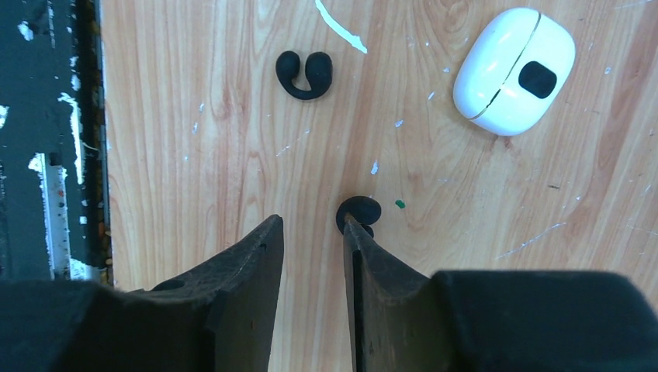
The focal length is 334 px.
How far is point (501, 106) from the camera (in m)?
0.15
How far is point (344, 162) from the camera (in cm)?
17.5
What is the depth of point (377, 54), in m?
0.16
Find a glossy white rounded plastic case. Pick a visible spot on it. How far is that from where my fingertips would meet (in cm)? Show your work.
Where the fingertips would meet: pixel (312, 224), depth ~ 14.9 cm
Glossy white rounded plastic case: pixel (513, 71), depth ~ 14.5 cm
Ahead = object depth - fingertip depth = 14.5 - 14.9 = -0.4 cm
Right of the fingertips ~ 8.8 cm
Down from the fingertips ~ -6.7 cm
Straight-line distance = sqrt(ahead**2 + right**2 + down**2) = sqrt((-0.4)**2 + 8.8**2 + (-6.7)**2) = 11.1 cm
